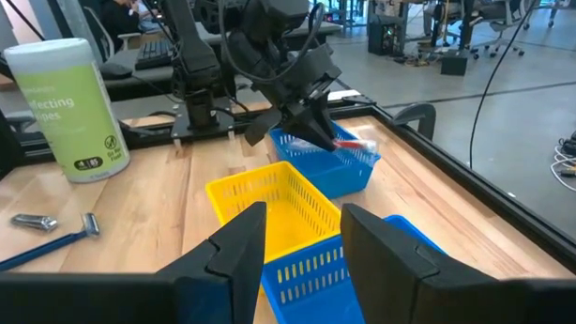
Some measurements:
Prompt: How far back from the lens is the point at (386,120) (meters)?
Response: about 0.615 meters

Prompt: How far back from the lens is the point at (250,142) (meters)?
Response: about 0.402 meters

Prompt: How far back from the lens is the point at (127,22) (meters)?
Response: about 3.406 meters

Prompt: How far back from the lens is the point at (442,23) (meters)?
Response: about 4.300 meters

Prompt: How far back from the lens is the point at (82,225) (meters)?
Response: about 0.399 meters

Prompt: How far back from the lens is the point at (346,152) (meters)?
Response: about 0.440 meters

